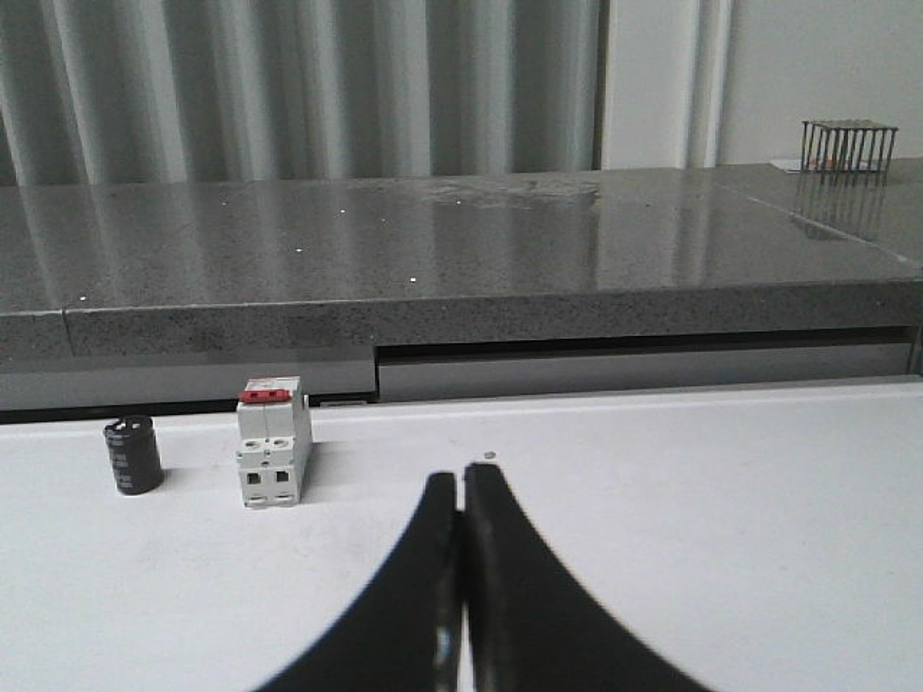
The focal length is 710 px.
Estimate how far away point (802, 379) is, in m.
0.62
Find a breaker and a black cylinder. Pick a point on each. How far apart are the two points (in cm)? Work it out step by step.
Breaker: at (274, 418), depth: about 45.7 cm
Black cylinder: at (133, 454), depth: about 46.8 cm
Difference across the image: about 9.8 cm
Depth difference = 46.8 - 45.7 = 1.1 cm
Straight-line distance = sqrt(difference across the image^2 + depth difference^2) = sqrt(9.8^2 + 1.1^2) = 9.9 cm
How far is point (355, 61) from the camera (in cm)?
107.7
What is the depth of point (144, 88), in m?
1.07
